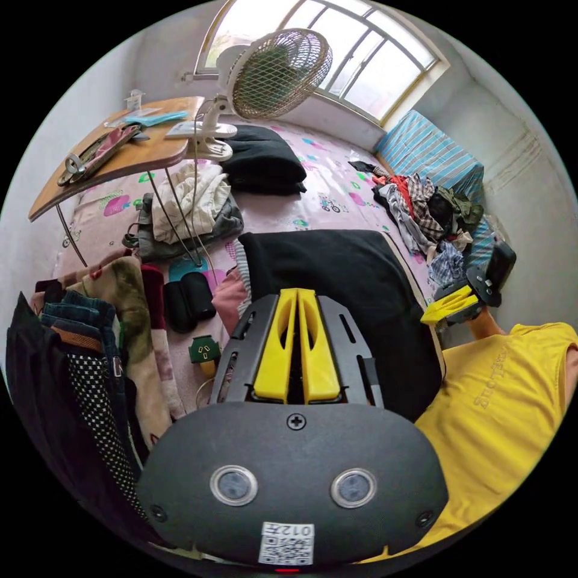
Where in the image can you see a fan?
(279, 67)

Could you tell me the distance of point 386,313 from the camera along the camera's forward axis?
22.6cm

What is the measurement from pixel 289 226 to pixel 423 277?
1084 millimetres

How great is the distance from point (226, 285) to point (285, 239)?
209 millimetres

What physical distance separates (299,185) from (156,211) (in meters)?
0.706

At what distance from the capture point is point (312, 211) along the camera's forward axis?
848 millimetres

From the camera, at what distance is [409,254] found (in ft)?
3.559

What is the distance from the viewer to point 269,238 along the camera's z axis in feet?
0.732

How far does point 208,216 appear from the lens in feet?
1.591

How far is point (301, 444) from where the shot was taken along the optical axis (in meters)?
0.041

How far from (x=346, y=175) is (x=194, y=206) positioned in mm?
1290

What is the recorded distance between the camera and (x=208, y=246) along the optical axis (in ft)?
1.833

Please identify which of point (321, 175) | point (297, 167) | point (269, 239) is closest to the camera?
point (269, 239)

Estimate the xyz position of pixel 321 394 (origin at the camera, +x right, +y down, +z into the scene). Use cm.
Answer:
(1.3, 4.1, 6.2)

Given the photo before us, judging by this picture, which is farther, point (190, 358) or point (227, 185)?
point (227, 185)

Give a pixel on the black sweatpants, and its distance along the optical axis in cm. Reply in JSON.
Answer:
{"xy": [337, 289], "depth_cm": 21.4}

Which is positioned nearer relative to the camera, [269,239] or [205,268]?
[269,239]

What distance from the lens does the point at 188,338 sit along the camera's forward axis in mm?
442

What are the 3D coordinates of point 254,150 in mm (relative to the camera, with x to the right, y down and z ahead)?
(-166, -672, 614)
